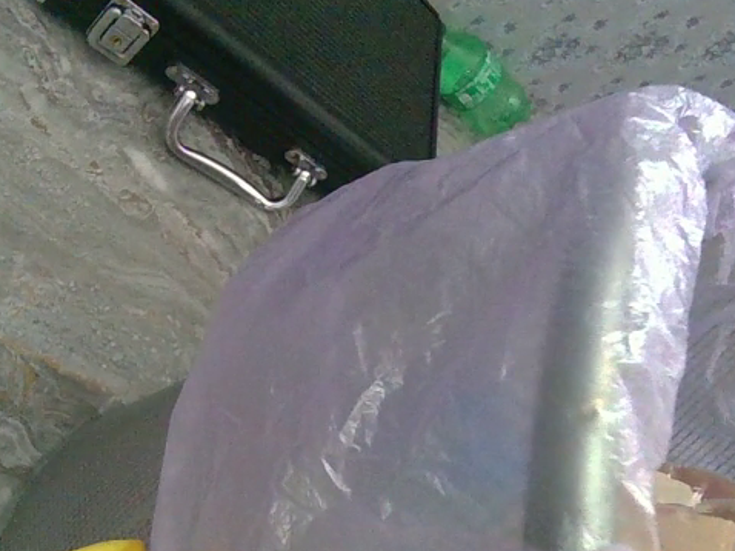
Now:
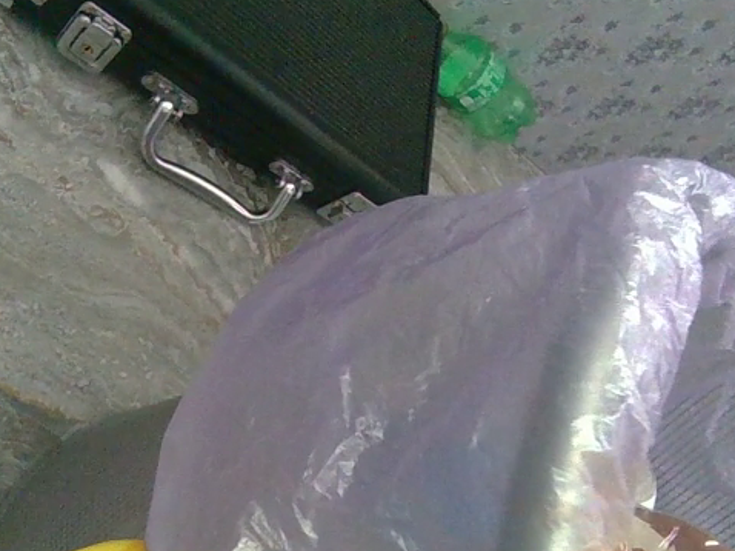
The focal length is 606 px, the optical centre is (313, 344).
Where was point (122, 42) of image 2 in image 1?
[150, 33]
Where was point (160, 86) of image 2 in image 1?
[184, 77]
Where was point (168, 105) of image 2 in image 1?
[191, 94]
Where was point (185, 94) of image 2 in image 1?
[207, 84]
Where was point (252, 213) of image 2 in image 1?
[269, 199]
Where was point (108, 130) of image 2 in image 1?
[134, 119]
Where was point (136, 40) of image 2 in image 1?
[162, 31]
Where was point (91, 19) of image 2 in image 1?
[122, 11]
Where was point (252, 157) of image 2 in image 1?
[269, 147]
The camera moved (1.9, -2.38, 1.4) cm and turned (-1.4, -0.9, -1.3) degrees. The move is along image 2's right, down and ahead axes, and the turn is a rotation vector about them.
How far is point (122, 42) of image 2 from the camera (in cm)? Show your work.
In image 1: (150, 33)
Lens distortion: small
Without the rotation = (150, 33) rotated by (1.4, 0.9, 1.3) degrees = (165, 12)
Shift in x = 165 − 122 = 43 px
Pixels from centre = 165 − 313 = -148 px
Depth = (focal length × move right − pixels from centre × move ahead) ÷ shift = (606 × 1.9 − (-148) × 1.4) ÷ 43 = (1151.4 − (-207.2)) ÷ 43 = 1358.6 ÷ 43 = 31.6 cm
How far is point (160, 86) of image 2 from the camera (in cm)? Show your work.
In image 1: (184, 77)
Lens distortion: small
Without the rotation = (184, 77) rotated by (1.4, 0.9, 1.3) degrees = (199, 57)
Shift in x = 199 − 160 = 39 px
Pixels from centre = 199 − 313 = -114 px
Depth = (focal length × move right − pixels from centre × move ahead) ÷ shift = (606 × 1.9 − (-114) × 1.4) ÷ 39 = (1151.4 − (-159.6)) ÷ 39 = 1311 ÷ 39 = 33.6 cm
